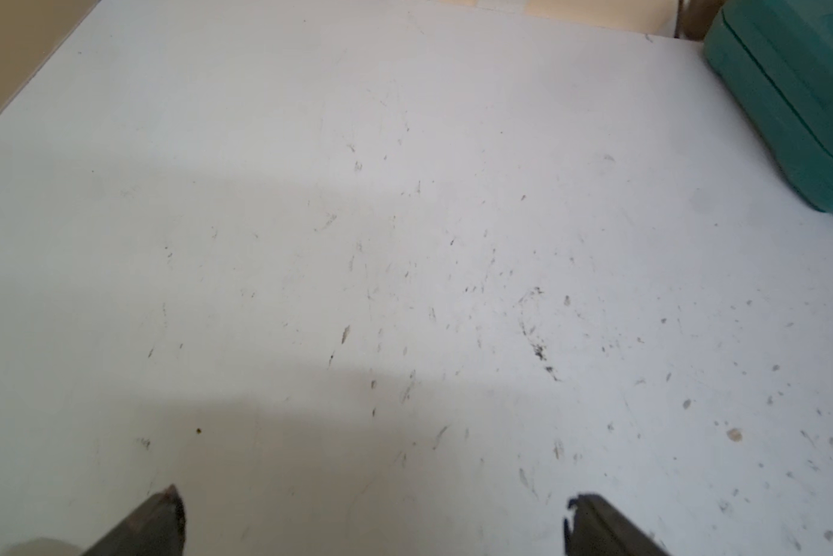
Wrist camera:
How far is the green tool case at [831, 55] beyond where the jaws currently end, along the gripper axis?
0.211m
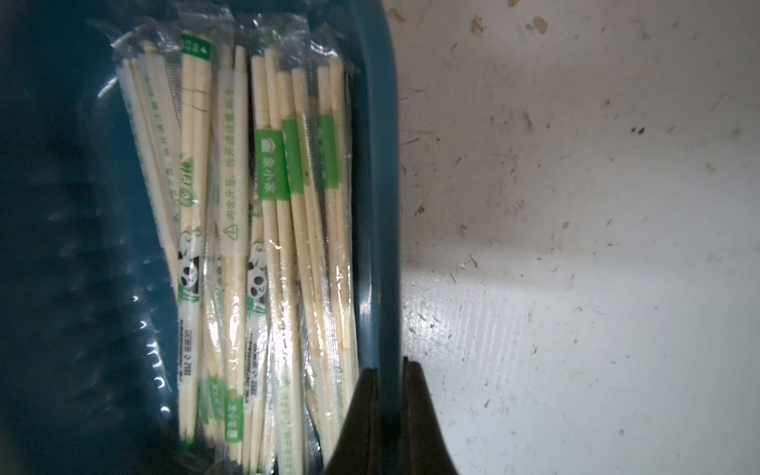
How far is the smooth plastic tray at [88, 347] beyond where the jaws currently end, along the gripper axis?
0.032m
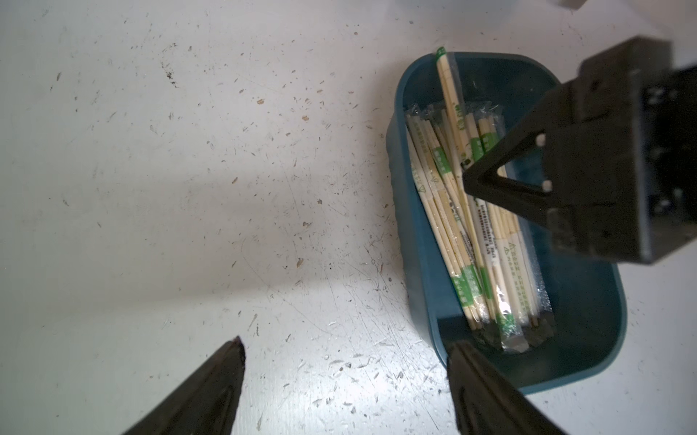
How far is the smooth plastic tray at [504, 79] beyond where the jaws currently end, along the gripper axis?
0.196m
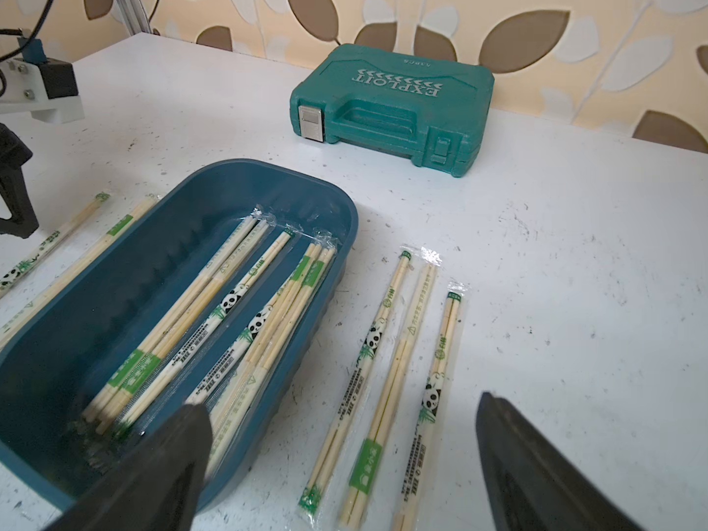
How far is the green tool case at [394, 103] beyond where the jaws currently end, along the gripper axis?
0.384m
